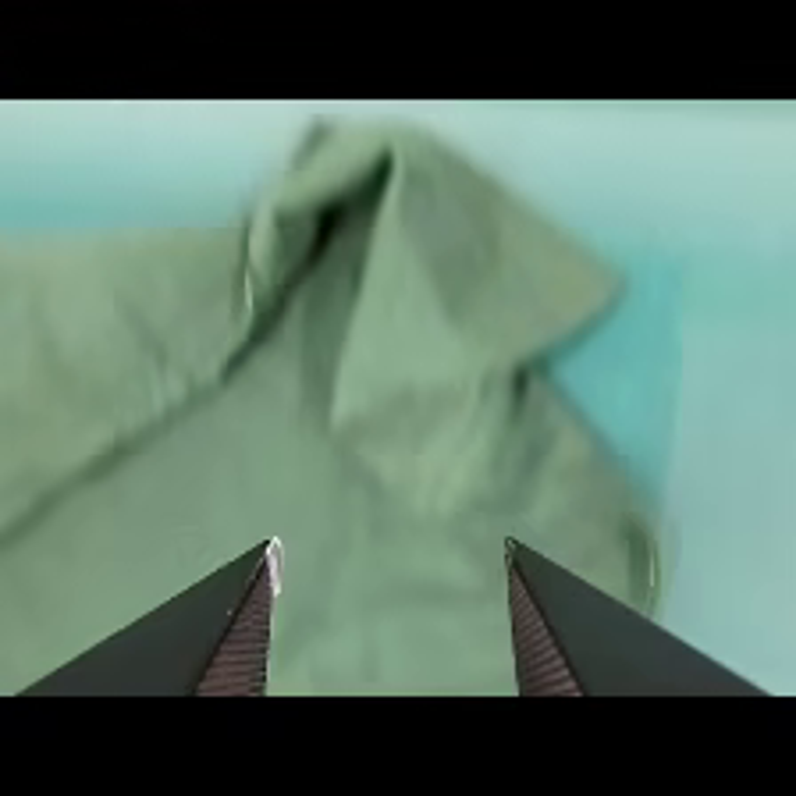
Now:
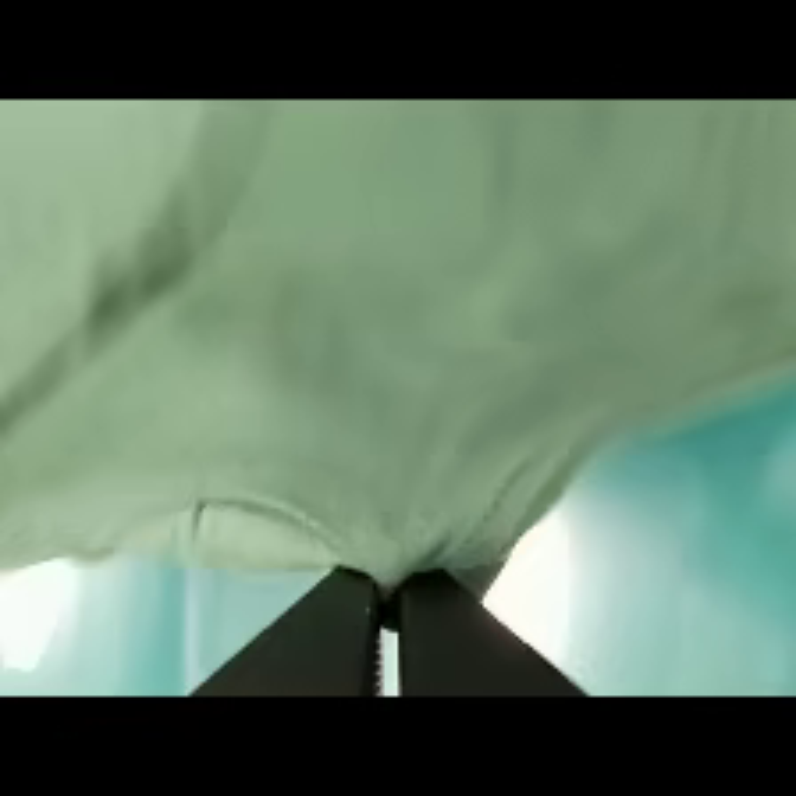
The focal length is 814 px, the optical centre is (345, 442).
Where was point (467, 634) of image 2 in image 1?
on the gripper
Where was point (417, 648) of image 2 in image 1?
on the gripper
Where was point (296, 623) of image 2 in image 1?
on the gripper
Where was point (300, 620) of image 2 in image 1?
on the gripper
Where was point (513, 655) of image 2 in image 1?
on the gripper
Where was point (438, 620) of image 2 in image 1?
on the gripper
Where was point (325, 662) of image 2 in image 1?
on the gripper
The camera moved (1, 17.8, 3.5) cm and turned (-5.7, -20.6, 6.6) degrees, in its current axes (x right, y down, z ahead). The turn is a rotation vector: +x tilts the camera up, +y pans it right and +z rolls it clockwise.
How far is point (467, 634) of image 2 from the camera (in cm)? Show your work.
Same point in image 1: it moves with the camera, so can't triangulate
Estimated depth ≈ 12.0 cm
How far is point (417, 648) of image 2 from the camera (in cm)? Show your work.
Same point in image 1: it moves with the camera, so can't triangulate
Estimated depth ≈ 11.7 cm
